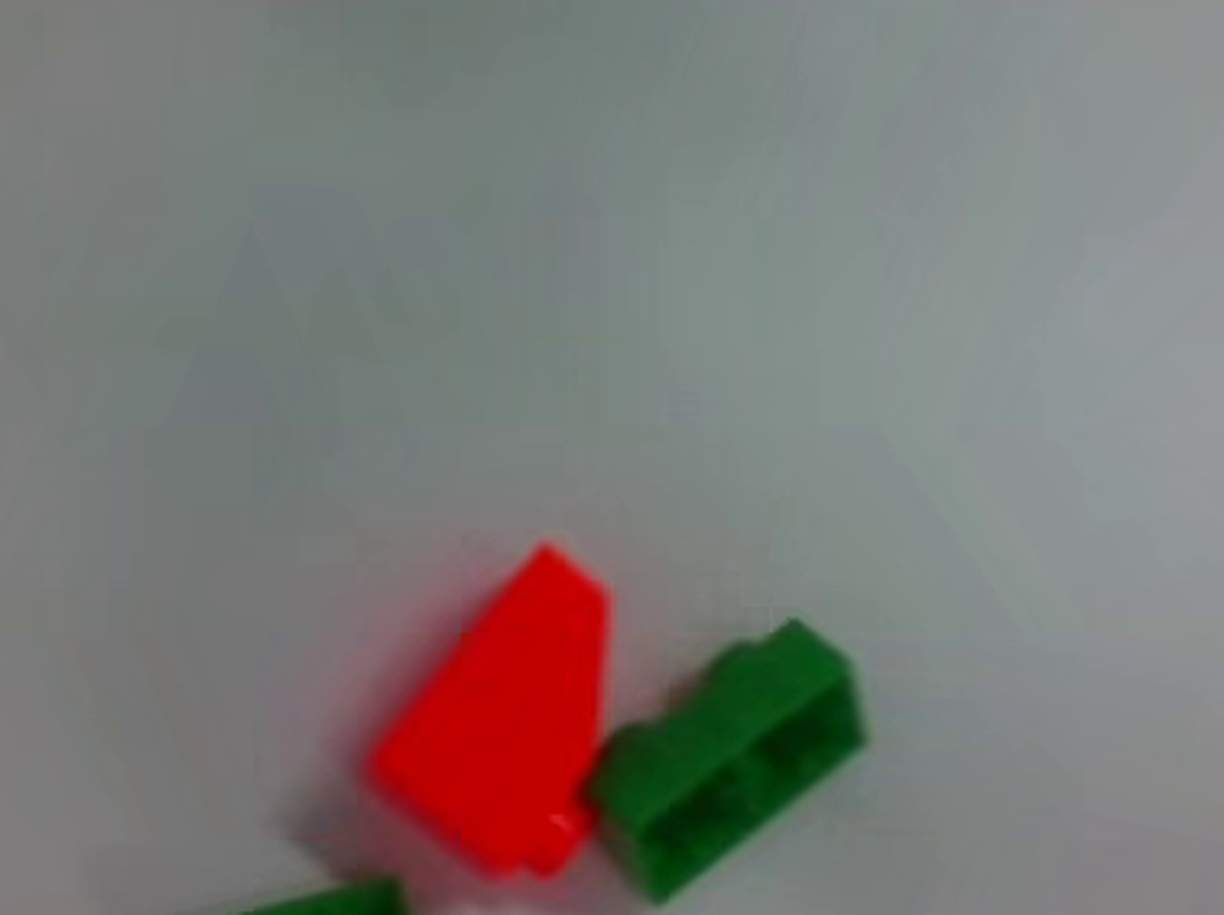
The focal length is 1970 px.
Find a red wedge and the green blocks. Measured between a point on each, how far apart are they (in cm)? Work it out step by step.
Red wedge: pixel (501, 715), depth ~ 20.9 cm
Green blocks: pixel (728, 757), depth ~ 20.9 cm
Offset in the image plane ~ 2.4 cm
Depth offset = 20.9 - 20.9 = 0.0 cm
Total distance = sqrt(offset in the image plane**2 + depth offset**2) = sqrt(2.4**2 + 0.0**2) = 2.4 cm
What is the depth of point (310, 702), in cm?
22.1
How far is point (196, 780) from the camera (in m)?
0.218
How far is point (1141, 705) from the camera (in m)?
0.230
